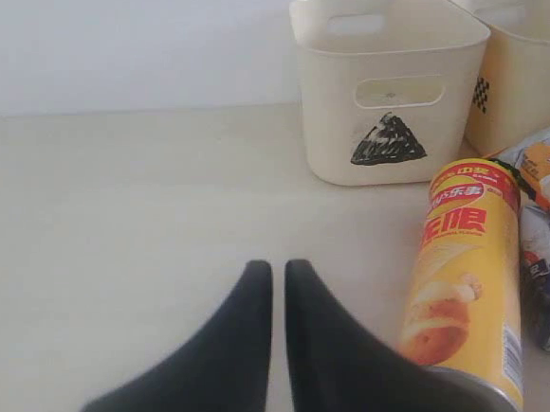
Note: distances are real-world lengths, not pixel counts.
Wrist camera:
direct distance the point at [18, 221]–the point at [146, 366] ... 23.8 cm
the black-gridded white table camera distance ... not in frame
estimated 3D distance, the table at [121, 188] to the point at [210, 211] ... 11.3 cm
